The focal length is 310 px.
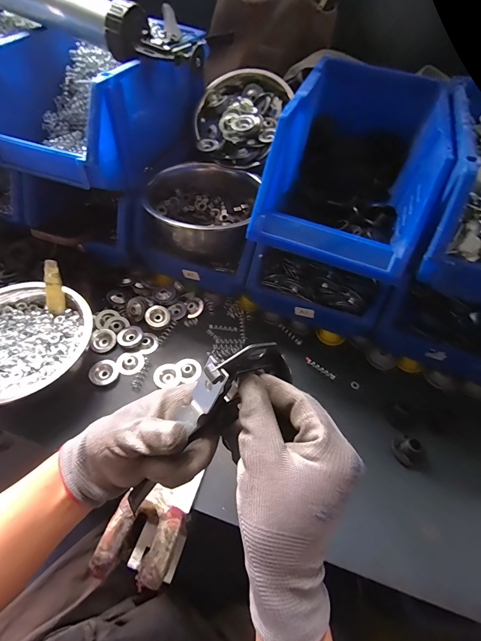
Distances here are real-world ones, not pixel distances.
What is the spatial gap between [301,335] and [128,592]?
0.452 metres

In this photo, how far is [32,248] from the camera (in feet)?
1.764

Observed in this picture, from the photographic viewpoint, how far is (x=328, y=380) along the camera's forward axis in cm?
49.0

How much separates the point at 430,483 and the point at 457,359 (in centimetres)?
18.3

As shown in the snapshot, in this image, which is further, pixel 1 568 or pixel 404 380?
pixel 404 380

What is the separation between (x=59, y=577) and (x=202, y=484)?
228 millimetres

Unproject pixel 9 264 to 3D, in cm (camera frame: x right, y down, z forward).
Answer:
(-39.6, -9.6, 53.3)

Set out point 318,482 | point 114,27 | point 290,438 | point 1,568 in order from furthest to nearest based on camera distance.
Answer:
point 114,27 → point 1,568 → point 290,438 → point 318,482

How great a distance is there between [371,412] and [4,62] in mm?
709

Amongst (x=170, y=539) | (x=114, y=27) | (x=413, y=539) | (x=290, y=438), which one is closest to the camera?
(x=290, y=438)

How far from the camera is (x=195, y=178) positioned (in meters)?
0.558

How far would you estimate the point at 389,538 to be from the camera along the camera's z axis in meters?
0.368

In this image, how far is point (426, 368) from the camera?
48.5 centimetres

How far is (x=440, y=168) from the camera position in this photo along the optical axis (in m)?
0.345

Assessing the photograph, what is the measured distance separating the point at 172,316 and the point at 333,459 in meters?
0.404

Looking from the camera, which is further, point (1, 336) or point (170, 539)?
point (1, 336)

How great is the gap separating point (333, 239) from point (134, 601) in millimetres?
564

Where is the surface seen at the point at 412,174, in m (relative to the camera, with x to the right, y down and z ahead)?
(0.237, -0.202, 0.429)

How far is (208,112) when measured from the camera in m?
0.568

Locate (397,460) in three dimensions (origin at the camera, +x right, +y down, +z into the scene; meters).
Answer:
(0.207, 0.185, 0.411)

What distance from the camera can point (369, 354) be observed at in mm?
501

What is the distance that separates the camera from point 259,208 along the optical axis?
385 millimetres

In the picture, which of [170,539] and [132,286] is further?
[132,286]
